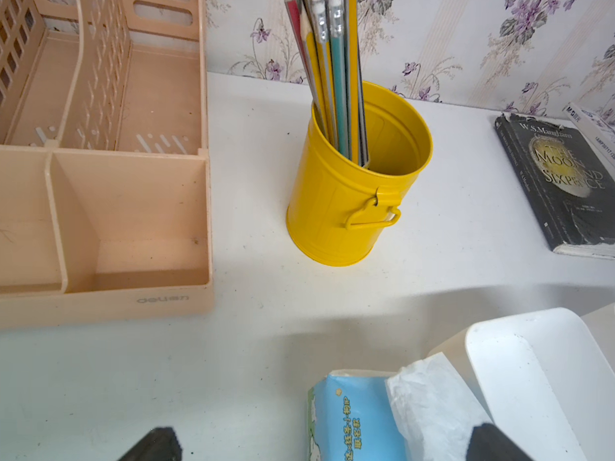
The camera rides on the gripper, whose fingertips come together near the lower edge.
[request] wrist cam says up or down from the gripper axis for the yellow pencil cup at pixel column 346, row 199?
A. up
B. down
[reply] A
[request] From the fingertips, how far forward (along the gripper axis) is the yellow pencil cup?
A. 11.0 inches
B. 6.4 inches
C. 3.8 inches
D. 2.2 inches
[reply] B
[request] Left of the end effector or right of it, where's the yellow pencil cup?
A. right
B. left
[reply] A
